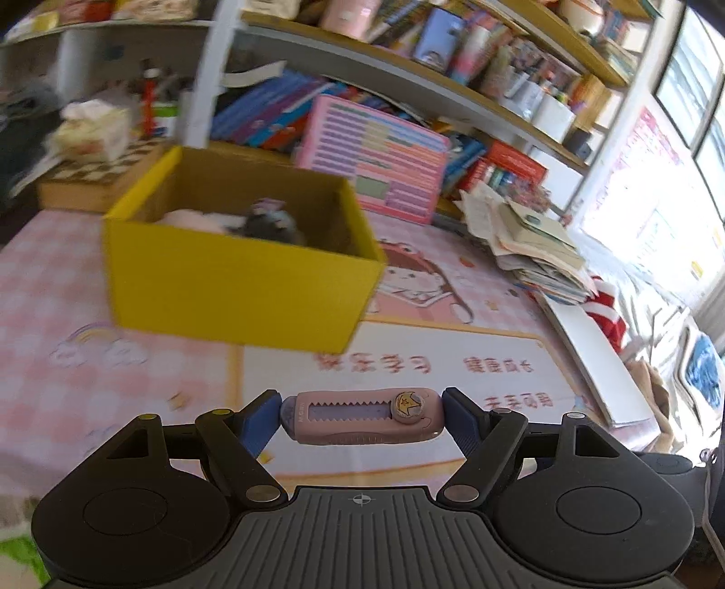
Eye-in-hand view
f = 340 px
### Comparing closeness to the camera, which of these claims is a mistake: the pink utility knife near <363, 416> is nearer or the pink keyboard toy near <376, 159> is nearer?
the pink keyboard toy is nearer

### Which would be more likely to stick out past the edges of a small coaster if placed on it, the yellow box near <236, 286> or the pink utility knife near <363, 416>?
the yellow box

